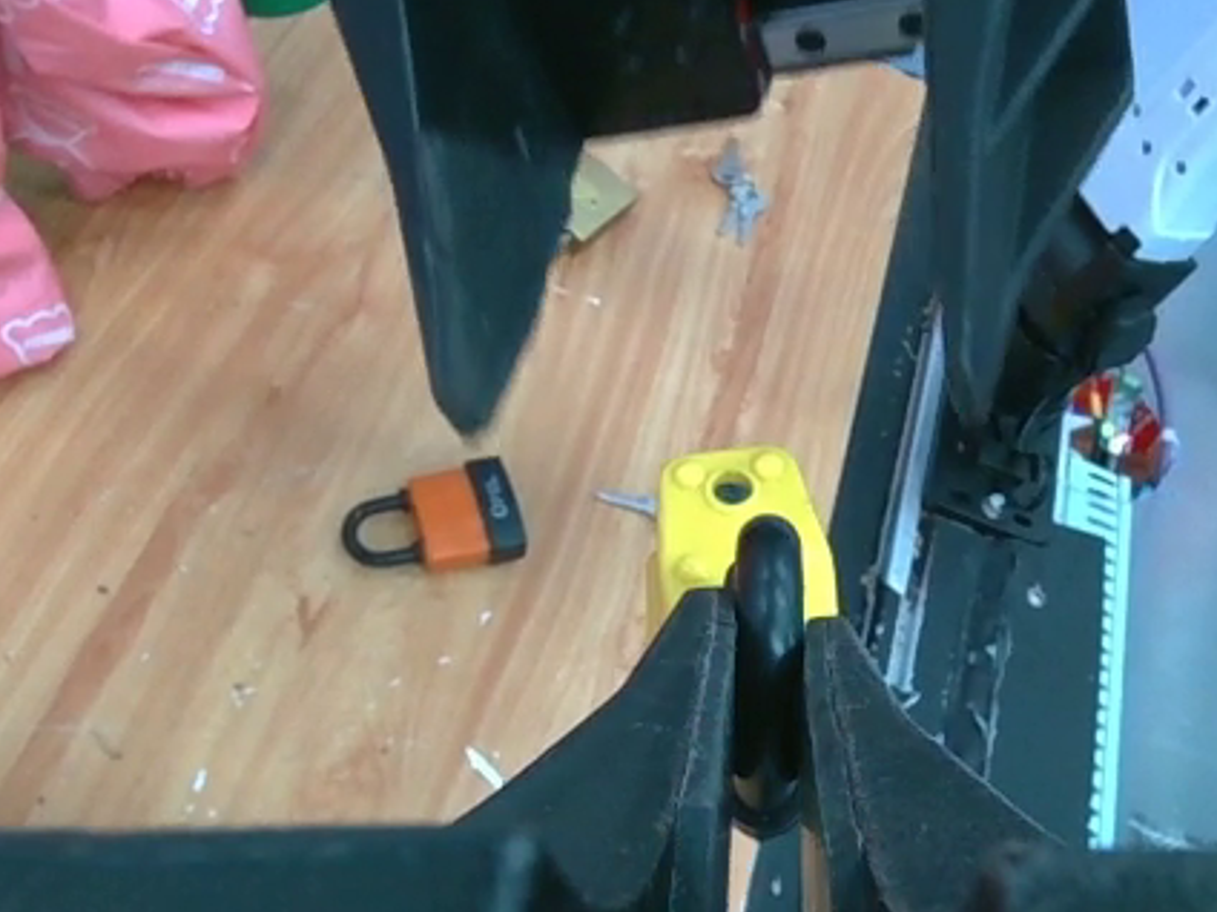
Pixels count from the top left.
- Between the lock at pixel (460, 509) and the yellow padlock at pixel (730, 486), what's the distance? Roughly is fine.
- Just about 354 mm.
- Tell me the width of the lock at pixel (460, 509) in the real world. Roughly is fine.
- Around 43 mm, I'd say.
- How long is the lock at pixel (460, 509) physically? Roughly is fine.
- 72 mm, roughly.
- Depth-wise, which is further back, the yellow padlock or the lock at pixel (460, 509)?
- The lock is more distant.
